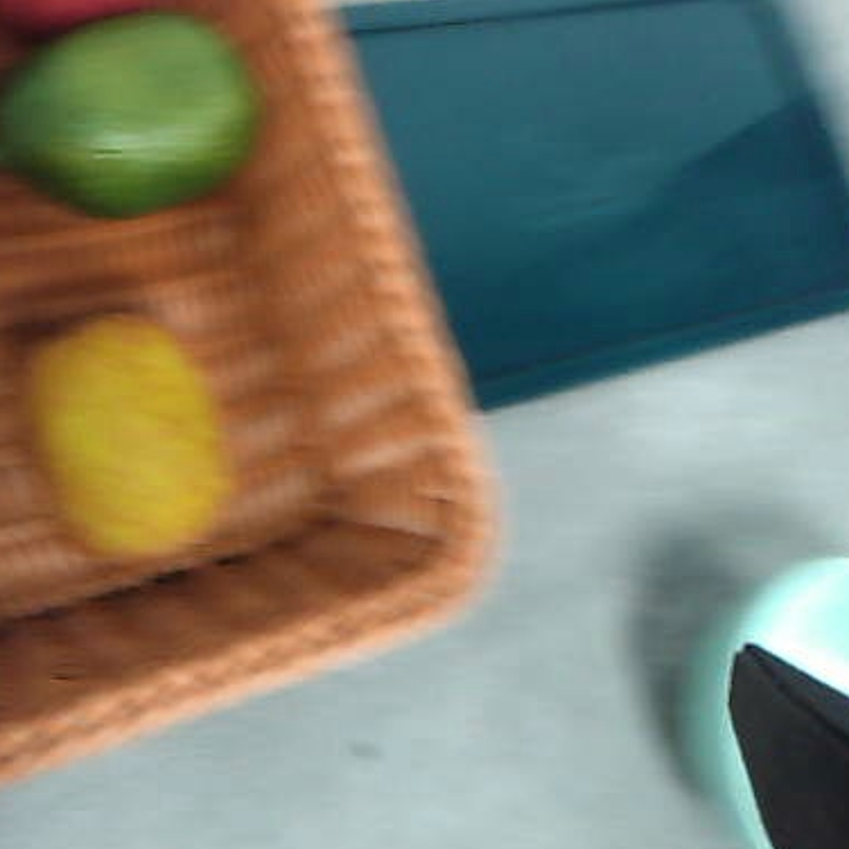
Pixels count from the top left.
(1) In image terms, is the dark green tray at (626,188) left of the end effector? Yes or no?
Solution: No
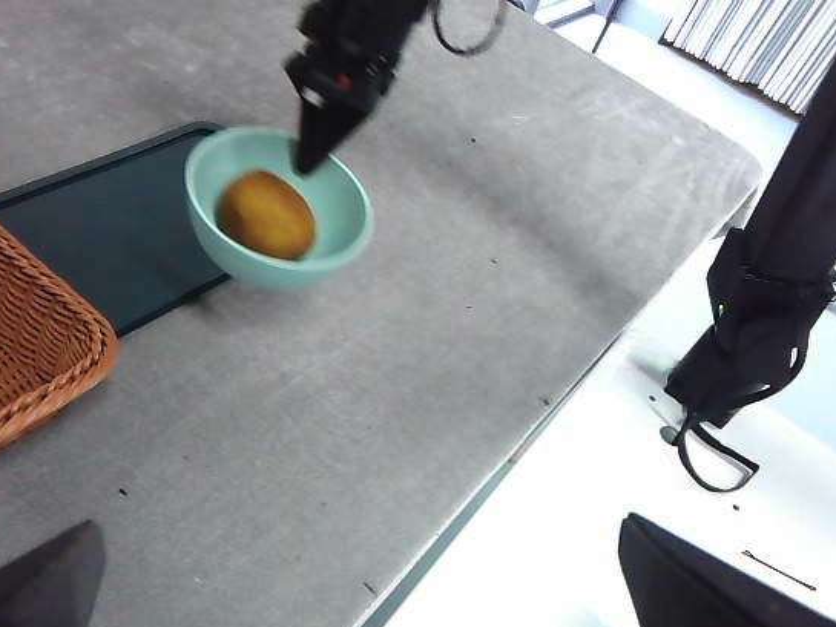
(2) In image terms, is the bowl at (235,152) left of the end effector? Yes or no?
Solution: Yes
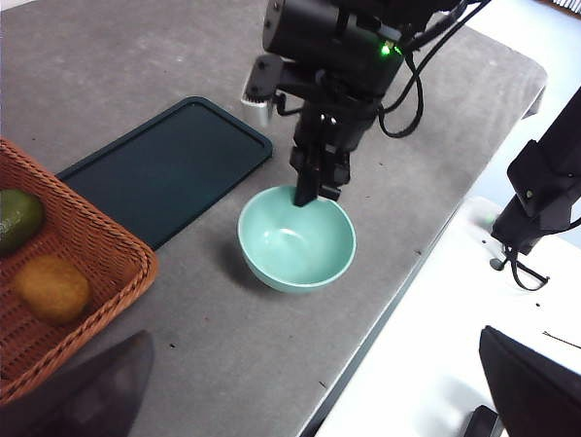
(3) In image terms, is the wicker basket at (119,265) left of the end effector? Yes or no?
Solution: Yes
